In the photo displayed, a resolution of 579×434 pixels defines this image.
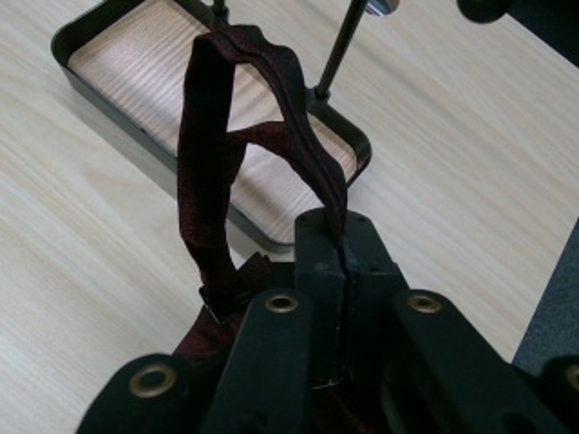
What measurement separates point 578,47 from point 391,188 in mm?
1422

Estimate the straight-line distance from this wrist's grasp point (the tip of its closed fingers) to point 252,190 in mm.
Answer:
154

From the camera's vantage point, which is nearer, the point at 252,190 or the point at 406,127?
the point at 252,190

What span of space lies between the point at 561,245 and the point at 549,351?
87.3cm

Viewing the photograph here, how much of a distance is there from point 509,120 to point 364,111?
5.19 inches

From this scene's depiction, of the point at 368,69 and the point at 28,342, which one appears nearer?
the point at 28,342

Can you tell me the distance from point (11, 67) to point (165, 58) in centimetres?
10.0

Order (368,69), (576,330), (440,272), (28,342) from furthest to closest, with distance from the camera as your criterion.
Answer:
(576,330) → (368,69) → (440,272) → (28,342)

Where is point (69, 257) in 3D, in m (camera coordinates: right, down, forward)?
(-0.131, 0.024, 0.236)

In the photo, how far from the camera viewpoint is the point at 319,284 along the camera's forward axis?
3.14 inches

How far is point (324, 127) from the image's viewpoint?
0.281m

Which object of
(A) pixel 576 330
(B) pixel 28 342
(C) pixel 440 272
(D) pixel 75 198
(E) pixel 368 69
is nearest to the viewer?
(B) pixel 28 342

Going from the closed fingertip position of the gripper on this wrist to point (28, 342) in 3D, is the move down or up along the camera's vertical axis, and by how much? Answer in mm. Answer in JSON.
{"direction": "down", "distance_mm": 64}

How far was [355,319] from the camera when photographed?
8.0 cm

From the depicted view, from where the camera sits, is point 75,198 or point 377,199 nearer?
point 75,198

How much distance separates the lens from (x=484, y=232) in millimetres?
295

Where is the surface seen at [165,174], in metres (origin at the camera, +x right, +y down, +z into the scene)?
(-0.082, -0.028, 0.261)

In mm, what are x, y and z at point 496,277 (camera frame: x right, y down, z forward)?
(153, 45, 286)

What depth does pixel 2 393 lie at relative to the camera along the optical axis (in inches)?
8.29

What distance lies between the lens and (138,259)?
0.243 meters

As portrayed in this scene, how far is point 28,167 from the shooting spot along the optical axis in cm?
24.6

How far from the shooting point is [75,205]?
24.5 centimetres

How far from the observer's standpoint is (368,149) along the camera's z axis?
0.874 feet

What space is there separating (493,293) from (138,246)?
0.247 m

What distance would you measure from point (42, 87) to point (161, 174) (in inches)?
3.91

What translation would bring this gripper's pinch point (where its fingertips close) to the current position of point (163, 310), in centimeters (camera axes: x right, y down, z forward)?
(-8.6, 5.0, 12.5)

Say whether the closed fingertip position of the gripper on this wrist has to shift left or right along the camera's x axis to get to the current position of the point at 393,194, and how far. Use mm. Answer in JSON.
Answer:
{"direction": "right", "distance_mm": 67}
